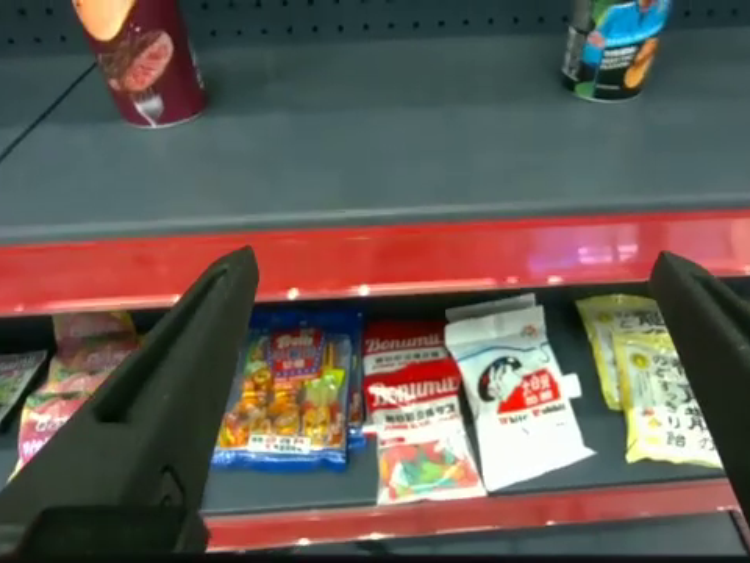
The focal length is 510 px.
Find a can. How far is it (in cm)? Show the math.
Pixel: (133, 28)
Edge pixels: (101, 71), (186, 39)
Size in pixels = sqrt((186 - 101)^2 + (71 - 39)^2) = 91 px
True size ≈ 6.3 cm
Distance from the camera = focal length * true size / size in pixels = 510 * 6.3 / 91 = 35.3 cm
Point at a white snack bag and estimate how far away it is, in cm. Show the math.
Pixel: (530, 437)
Edge pixels: (488, 316), (541, 475)
Size in pixels = sqrt((541 - 488)^2 + (475 - 316)^2) = 168 px
True size ≈ 20.8 cm
Distance from the camera = focal length * true size / size in pixels = 510 * 20.8 / 168 = 63.1 cm
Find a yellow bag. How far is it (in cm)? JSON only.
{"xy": [664, 421], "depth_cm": 63.0}
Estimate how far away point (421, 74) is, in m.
0.439
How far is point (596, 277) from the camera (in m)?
0.302
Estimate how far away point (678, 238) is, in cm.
29.7
